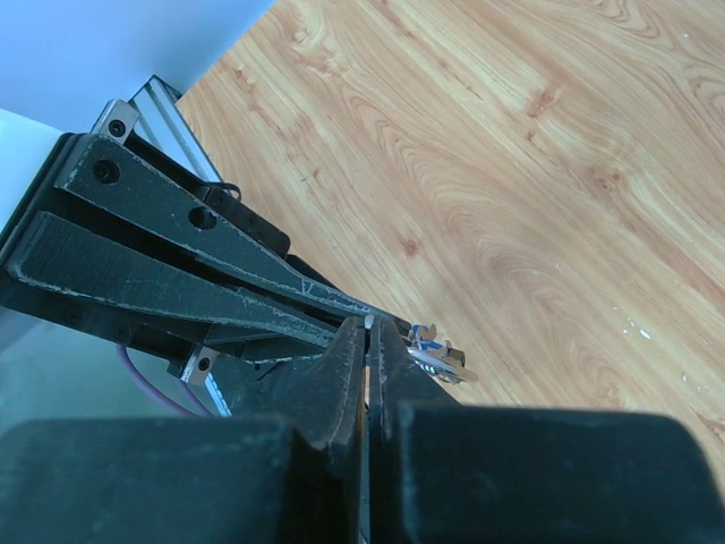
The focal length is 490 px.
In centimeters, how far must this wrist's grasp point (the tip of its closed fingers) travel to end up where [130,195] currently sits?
8.1

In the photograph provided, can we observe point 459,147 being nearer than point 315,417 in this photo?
No

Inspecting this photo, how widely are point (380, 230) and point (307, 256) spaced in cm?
7.8

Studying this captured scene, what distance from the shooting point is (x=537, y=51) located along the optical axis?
42.9 centimetres

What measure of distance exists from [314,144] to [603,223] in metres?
0.285

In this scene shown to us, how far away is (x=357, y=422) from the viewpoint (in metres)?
0.075

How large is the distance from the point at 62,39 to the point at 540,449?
25.68 inches

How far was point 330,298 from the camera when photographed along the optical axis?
0.167 metres

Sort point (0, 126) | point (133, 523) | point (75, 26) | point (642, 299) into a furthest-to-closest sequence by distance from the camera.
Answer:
point (75, 26) > point (642, 299) > point (0, 126) > point (133, 523)

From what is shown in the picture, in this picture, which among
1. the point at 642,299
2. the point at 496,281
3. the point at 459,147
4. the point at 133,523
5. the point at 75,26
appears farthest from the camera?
the point at 75,26

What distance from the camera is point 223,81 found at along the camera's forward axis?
57.0 cm

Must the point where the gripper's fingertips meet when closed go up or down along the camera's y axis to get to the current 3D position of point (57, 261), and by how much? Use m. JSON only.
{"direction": "up", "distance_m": 0.020}

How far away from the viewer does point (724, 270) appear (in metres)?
0.344

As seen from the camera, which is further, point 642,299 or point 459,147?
point 459,147

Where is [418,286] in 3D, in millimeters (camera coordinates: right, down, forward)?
(50, 12, 431)

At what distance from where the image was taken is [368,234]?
1.506 ft

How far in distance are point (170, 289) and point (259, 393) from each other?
325 mm

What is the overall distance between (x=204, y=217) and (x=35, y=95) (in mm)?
536

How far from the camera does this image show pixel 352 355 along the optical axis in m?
0.108

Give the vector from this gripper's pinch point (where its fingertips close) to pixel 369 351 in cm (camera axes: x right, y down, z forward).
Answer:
(0.6, 0.2, -3.4)

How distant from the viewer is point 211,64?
64.5 cm

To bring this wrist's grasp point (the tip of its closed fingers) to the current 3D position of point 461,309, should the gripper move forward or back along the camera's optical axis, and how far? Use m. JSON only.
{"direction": "forward", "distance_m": 0.262}

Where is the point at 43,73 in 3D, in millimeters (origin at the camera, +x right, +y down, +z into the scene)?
(-357, -223, 541)

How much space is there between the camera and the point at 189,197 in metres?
0.164

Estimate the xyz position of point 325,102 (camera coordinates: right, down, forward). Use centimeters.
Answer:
(-3.8, -17.7, 50.7)

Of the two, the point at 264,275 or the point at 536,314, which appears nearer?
the point at 264,275

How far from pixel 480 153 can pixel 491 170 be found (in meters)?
0.019
